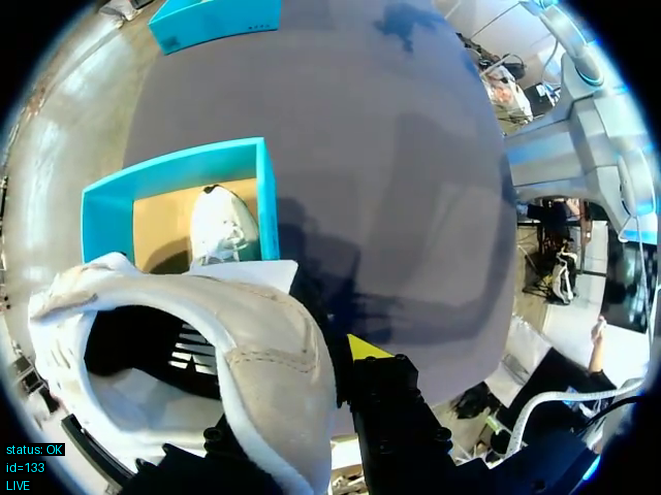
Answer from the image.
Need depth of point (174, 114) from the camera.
28.7 cm

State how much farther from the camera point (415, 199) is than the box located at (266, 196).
16.4 cm

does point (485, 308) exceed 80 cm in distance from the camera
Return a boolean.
false

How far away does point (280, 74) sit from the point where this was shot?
31.9 cm

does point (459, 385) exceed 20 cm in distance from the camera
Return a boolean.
true

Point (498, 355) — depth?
48.9 cm

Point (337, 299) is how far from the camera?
37.3 cm

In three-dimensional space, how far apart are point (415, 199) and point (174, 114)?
51.5 cm

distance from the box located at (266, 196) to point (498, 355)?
77.8 cm

